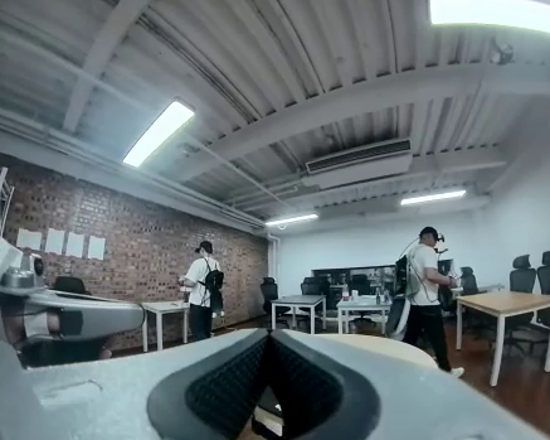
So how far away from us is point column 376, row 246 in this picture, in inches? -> 176 in.
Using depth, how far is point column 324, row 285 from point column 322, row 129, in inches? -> 160 in.
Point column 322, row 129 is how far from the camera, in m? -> 2.33 m.
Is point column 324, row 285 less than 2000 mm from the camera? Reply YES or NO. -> NO.
